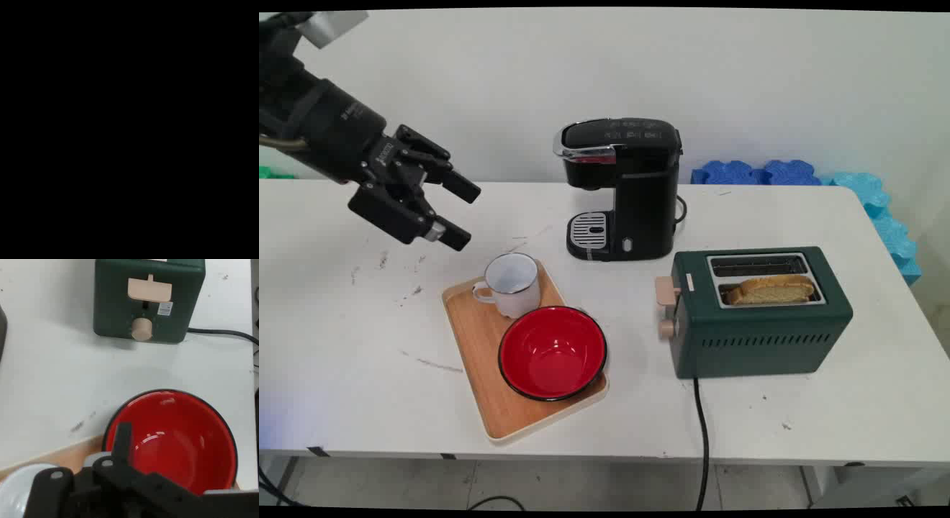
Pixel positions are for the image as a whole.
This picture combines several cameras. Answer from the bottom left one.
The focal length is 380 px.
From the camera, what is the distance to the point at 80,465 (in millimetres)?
485

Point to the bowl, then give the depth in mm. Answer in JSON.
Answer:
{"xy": [171, 438], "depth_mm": 504}

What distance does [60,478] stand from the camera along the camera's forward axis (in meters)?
0.128

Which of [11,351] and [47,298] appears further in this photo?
[47,298]

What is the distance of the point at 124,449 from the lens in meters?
0.148

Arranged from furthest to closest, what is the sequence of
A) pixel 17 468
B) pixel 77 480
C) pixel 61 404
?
1. pixel 61 404
2. pixel 17 468
3. pixel 77 480

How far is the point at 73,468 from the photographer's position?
18.97 inches

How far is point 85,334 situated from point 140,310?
10.5 centimetres

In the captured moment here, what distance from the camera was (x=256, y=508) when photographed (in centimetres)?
10.8

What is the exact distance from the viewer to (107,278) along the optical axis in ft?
1.469

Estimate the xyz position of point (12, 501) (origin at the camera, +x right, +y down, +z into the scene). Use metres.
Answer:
(-0.123, 0.119, 0.419)

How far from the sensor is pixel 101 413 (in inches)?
20.34

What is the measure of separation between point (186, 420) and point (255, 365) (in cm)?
80.6

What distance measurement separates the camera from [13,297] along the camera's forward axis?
581 millimetres

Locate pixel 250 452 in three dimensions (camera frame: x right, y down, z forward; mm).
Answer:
(163, 86, 515)

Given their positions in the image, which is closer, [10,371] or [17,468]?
[17,468]

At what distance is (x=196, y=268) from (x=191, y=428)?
0.197 m

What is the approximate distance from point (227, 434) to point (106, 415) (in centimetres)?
16.1
